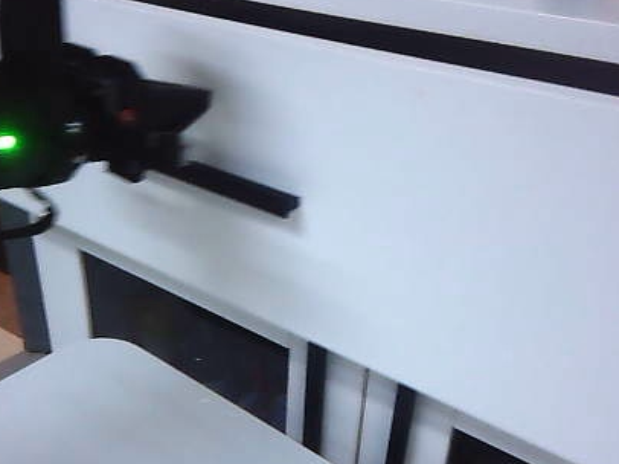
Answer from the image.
In this image, the depth of the surface at (543,177) is roughly three hundred eighty-three millimetres.
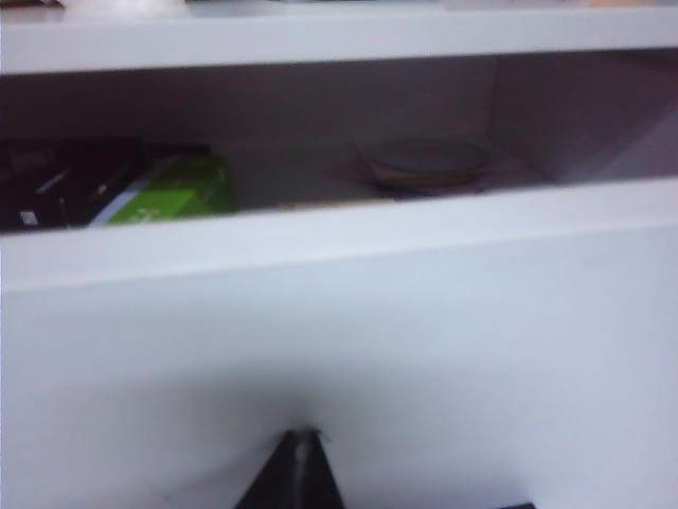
In this image, the depth of the surface at (181,260) is roughly eighty-seven millimetres.
